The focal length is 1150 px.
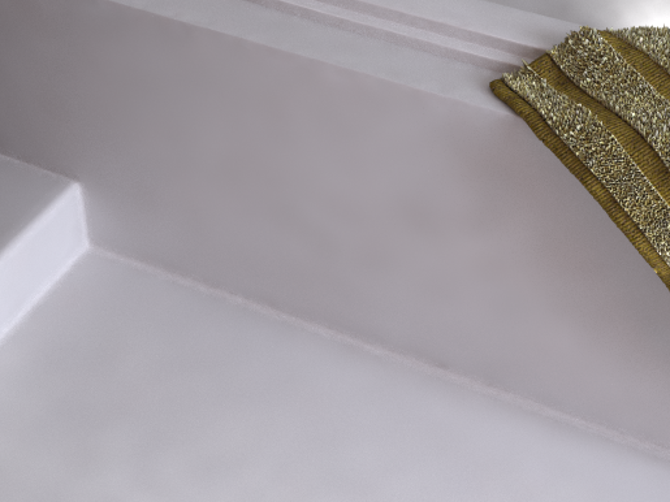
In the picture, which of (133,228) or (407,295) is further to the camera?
(133,228)

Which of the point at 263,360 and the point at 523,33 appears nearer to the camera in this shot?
the point at 523,33

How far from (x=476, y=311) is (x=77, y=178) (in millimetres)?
634

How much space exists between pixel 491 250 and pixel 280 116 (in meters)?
0.32

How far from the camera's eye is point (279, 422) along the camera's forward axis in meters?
1.56

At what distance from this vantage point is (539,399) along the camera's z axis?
1.60 m

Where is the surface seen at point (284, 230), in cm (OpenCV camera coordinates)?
(-7, -3, 161)

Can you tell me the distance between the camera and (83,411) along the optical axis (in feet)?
5.12

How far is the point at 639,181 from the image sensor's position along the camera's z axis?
1.28 meters

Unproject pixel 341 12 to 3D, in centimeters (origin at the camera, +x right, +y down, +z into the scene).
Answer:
(1, -30, 147)

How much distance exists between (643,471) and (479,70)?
1.88 ft

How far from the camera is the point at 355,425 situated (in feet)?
5.13

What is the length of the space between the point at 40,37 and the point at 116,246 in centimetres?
35

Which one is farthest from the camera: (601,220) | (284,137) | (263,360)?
(263,360)

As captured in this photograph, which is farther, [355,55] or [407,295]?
[407,295]

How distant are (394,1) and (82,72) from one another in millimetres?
447

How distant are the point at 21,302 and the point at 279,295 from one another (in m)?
0.38

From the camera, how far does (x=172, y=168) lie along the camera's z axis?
1631mm

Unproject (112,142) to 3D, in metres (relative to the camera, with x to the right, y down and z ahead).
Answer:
(-0.32, -0.15, 1.65)

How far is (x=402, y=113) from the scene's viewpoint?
1404 millimetres

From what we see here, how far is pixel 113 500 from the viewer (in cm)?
145

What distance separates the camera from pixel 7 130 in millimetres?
1735

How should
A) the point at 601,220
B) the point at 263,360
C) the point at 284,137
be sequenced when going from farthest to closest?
the point at 263,360 > the point at 284,137 > the point at 601,220
